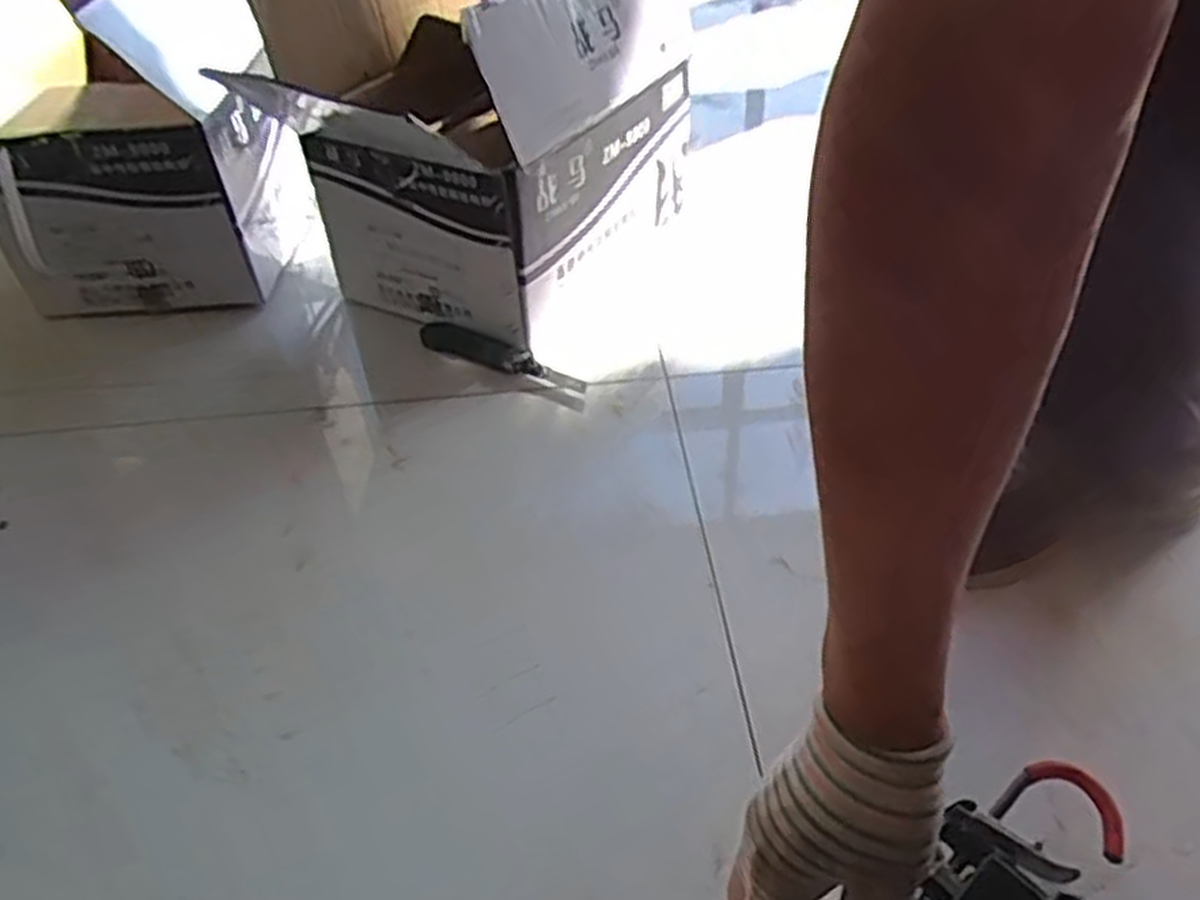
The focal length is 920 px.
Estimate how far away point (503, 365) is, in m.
0.92
